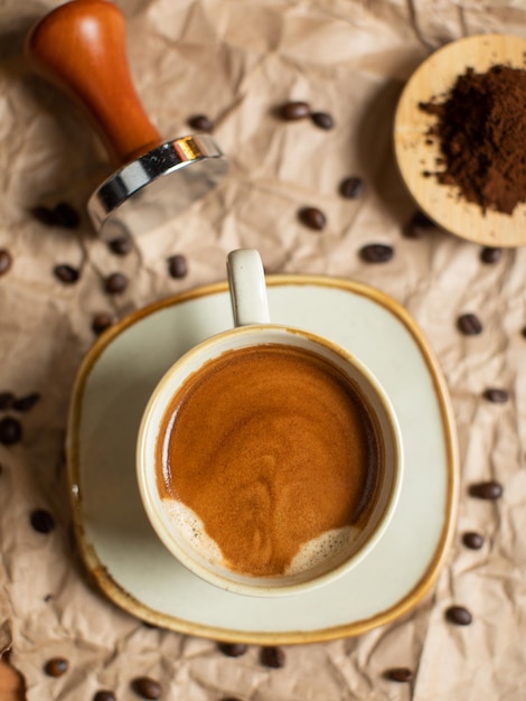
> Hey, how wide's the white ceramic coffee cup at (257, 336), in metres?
about 0.09 m
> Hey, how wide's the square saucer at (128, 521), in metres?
about 0.15 m
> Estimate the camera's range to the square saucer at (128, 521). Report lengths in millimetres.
about 422 mm
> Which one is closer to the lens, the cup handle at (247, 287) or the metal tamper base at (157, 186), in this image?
the cup handle
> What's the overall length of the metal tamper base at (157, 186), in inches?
about 2 in
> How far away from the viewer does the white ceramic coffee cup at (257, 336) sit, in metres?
about 0.38 m
